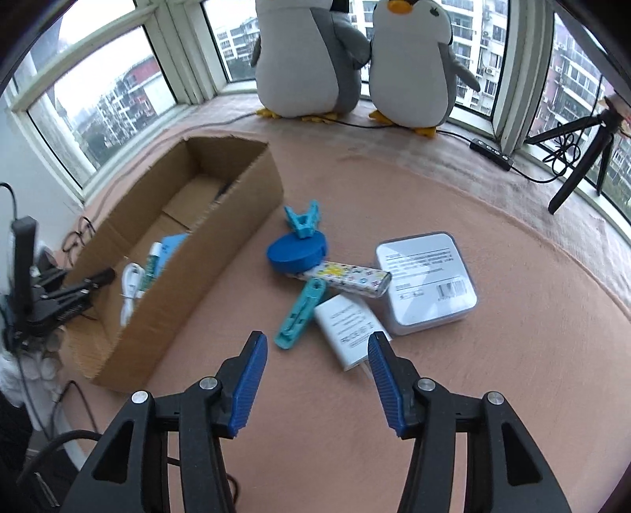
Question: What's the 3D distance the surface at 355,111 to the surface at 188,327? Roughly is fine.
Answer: 39 centimetres

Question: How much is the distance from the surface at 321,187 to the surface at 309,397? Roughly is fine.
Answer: 20 centimetres

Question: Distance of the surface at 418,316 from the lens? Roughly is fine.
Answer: 15 centimetres

